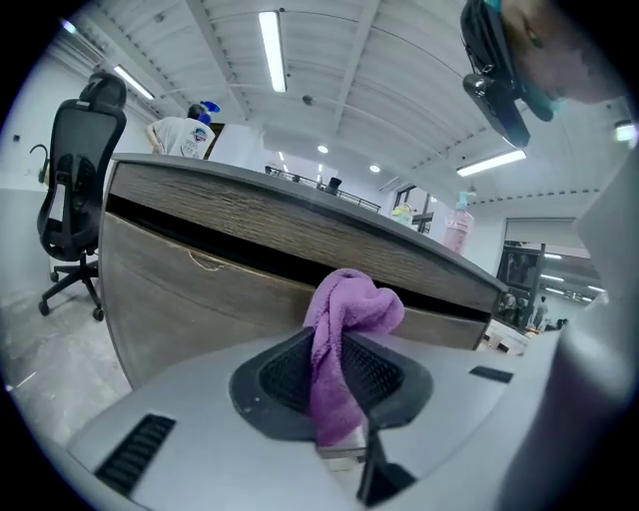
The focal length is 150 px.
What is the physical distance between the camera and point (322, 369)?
0.297ft

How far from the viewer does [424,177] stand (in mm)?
2773

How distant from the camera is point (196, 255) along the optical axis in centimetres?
13.6

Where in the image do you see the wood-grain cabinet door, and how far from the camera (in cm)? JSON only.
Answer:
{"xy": [199, 290], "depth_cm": 14.1}

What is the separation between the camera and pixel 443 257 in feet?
0.547

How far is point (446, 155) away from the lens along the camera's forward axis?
73.86 inches

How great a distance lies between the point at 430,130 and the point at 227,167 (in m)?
2.940

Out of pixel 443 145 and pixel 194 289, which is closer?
pixel 194 289

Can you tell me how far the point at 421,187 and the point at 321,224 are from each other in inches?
151.88

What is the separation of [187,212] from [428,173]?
3.819 metres

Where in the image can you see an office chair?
[75,190]

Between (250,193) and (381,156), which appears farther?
(381,156)

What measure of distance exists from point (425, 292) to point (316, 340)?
157 mm

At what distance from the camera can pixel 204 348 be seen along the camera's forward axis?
0.151 m

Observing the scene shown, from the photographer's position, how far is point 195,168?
0.392ft

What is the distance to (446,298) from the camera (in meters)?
0.176

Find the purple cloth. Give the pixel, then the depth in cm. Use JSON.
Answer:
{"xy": [347, 298], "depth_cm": 10.2}

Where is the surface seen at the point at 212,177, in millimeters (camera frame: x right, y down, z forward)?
(-115, -81, 127)

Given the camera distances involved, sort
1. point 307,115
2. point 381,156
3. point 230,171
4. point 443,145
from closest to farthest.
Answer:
point 230,171, point 443,145, point 307,115, point 381,156

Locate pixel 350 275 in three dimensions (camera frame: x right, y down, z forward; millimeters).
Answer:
(24, 18, 124)
